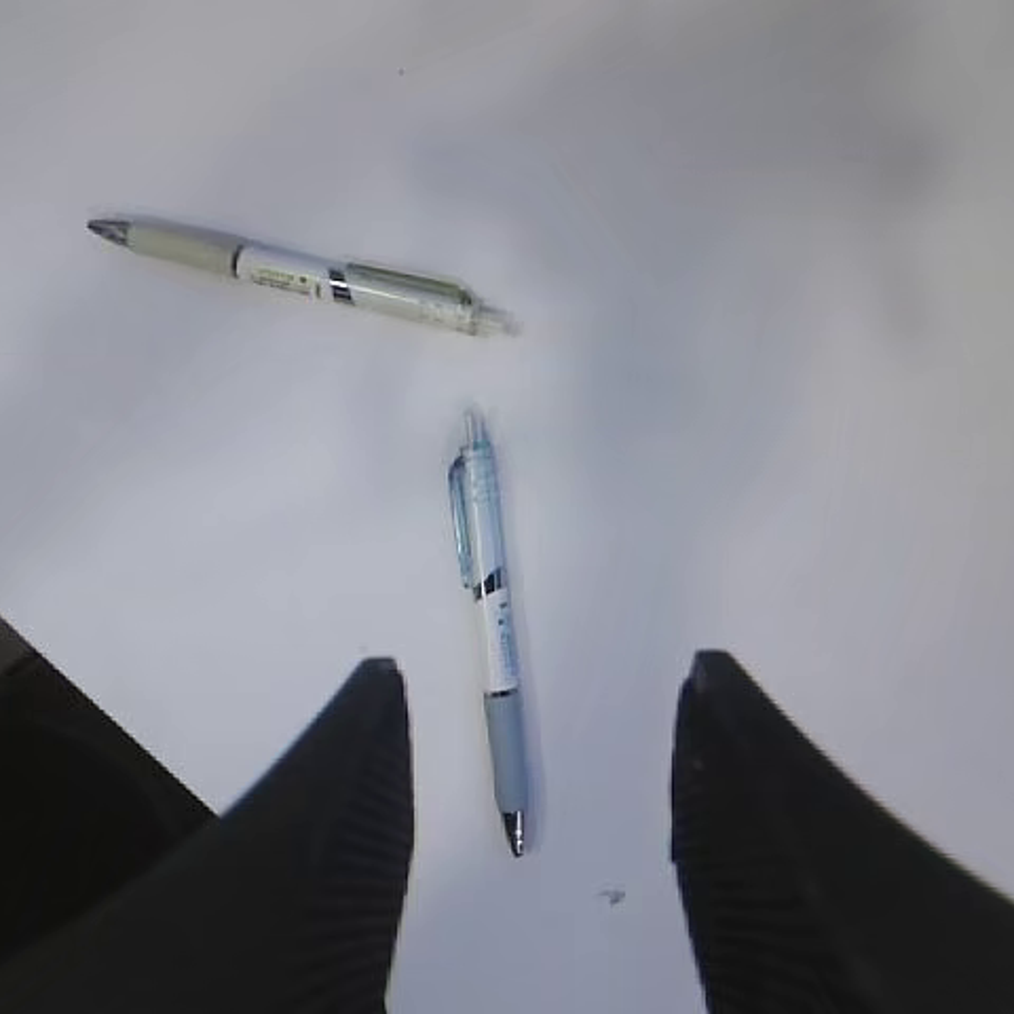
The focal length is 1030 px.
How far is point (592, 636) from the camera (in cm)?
35.5
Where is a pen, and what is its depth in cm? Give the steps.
Location: (472, 484)
Opposite edges: (465, 422), (521, 853)
Span in pixels = √((521 − 465)² + (853 − 422)²) = 435 px
Physical span ≈ 14.7 cm
Depth = focal length × physical span ÷ span in pixels = 1030 × 14.7 ÷ 435 = 34.8 cm
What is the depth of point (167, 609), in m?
0.367
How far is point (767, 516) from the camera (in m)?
0.351
